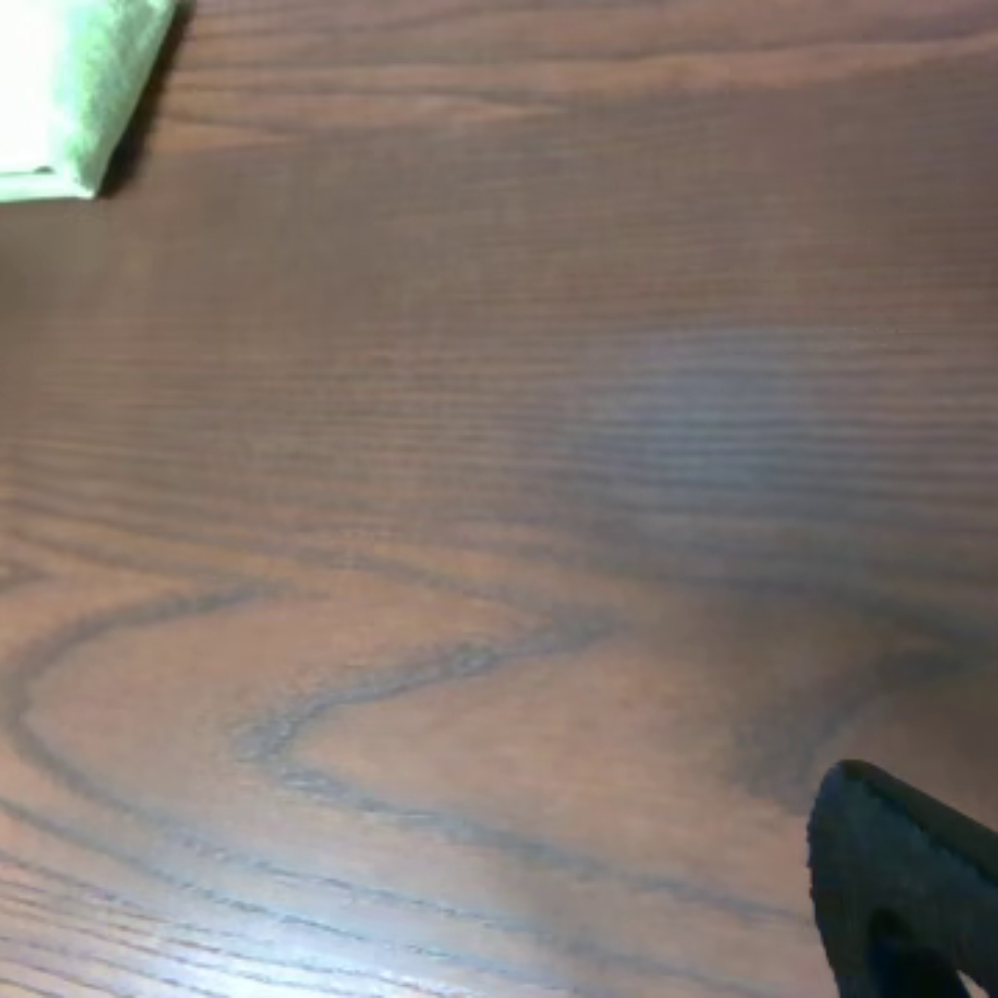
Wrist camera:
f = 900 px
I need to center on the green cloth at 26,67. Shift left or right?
left
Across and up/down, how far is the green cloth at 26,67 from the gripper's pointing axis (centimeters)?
13.6 centimeters left and 7.8 centimeters up
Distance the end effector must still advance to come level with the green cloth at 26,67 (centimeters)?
31.6 centimeters
